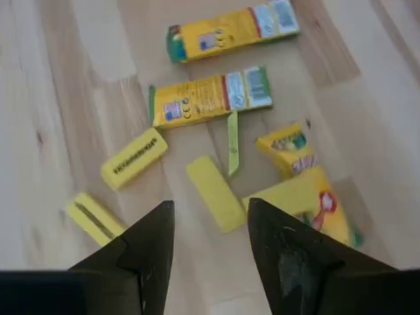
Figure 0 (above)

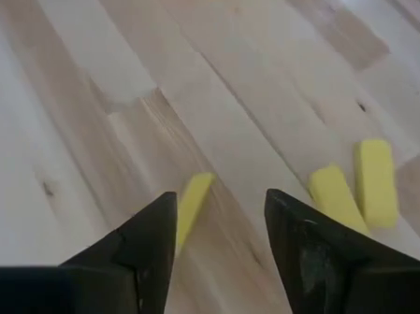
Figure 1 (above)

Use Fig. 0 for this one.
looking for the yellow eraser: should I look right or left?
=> Left.
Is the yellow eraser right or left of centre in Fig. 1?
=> Right.
